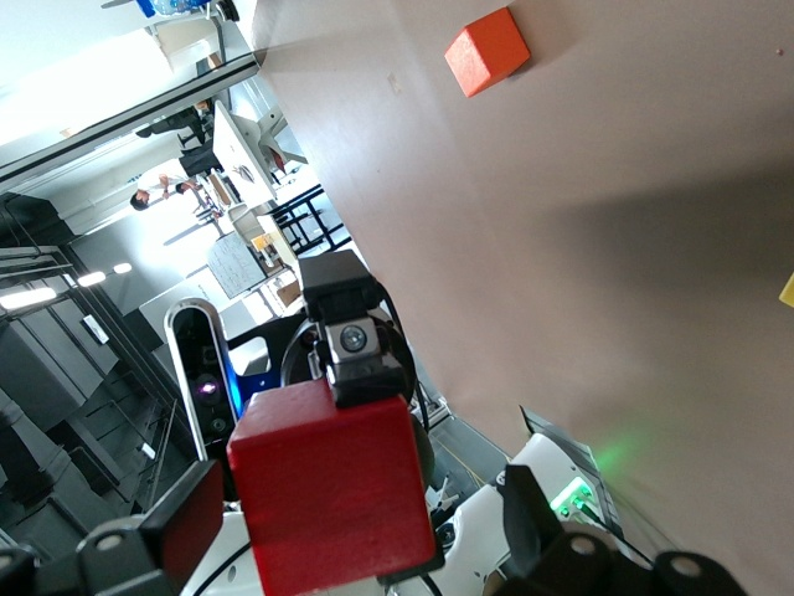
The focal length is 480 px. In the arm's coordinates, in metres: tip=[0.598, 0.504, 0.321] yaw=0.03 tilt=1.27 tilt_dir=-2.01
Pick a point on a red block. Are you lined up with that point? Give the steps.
Red block: pixel (326, 477)
Going straight down, the gripper lands at: (368, 474)
Offset right in the image ~ -0.006 m
Offset up in the image ~ 0.014 m
Image right, in the arm's axes = (cos(yaw), sin(yaw)) = (cos(0.03), sin(0.03)) = (1.000, 0.030)
Image up, in the arm's axes = (-sin(yaw), cos(yaw)) = (-0.030, 1.000)
Move = offset right * image right + offset up * image up = -0.006 * (1.000, 0.030) + 0.014 * (-0.030, 1.000) = (-0.006, 0.014) m
Target = tip + move = (0.598, 0.504) + (-0.006, 0.014) = (0.592, 0.518) m
Length of the move = sqrt((-0.006)**2 + 0.014**2) = 0.015 m
Lined up (within 0.02 m)? 0.015 < 0.02, so yes
